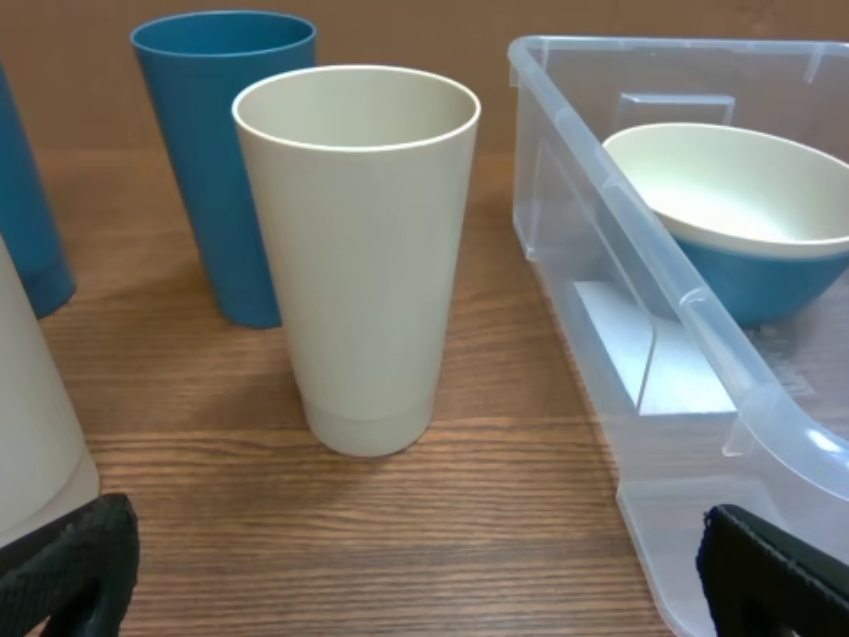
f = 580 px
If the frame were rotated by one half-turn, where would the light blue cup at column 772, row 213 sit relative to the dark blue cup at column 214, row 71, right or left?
Left
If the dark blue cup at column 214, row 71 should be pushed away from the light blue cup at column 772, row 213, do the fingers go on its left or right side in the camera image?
Right
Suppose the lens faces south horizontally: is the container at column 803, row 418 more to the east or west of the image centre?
West
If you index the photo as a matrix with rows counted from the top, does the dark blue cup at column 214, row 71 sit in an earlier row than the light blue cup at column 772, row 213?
Yes
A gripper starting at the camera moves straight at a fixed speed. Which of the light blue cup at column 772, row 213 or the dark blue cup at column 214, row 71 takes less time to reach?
The dark blue cup
